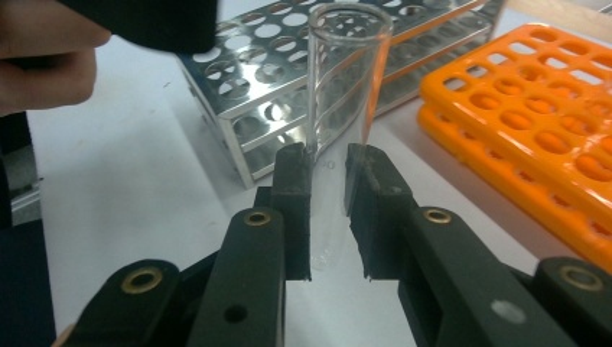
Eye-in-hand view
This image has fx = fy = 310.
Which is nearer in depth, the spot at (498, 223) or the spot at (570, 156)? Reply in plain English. The spot at (570, 156), I think.
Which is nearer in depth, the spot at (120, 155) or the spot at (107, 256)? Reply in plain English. The spot at (107, 256), I think.
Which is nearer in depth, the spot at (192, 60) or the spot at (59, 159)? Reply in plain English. The spot at (192, 60), I think.
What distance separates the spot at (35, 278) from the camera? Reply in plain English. Maybe 224 mm.
